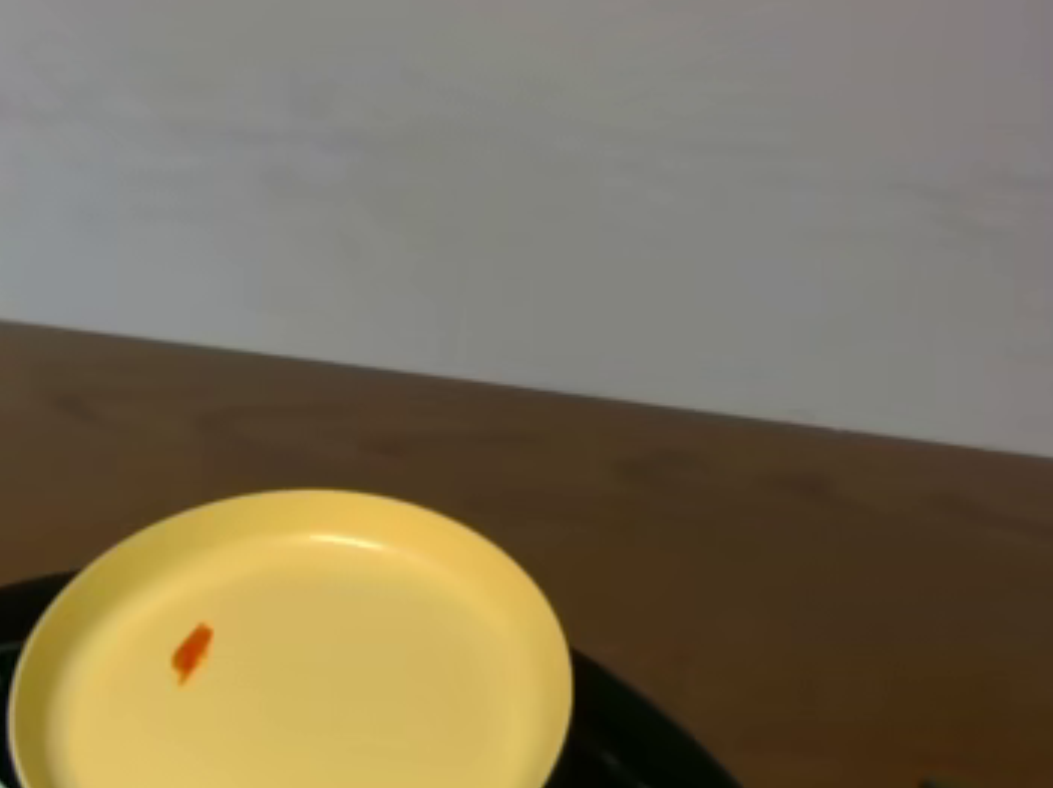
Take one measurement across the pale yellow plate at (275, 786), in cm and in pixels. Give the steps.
Physical span ~ 18.2 cm
Opposite edges: (10, 705), (570, 705)
Apparent span = 570 - 10 = 560 px
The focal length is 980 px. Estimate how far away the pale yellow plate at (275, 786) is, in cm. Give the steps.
Distance = focal length * physical span / apparent span = 980 * 18.2 / 560 = 31.9 cm
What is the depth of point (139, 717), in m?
0.329
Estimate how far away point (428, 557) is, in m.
0.383
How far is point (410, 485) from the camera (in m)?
0.504
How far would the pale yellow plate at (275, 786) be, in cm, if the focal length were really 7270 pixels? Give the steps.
Distance = focal length * physical span / apparent span = 7270 * 18.2 / 560 = 236.3 cm
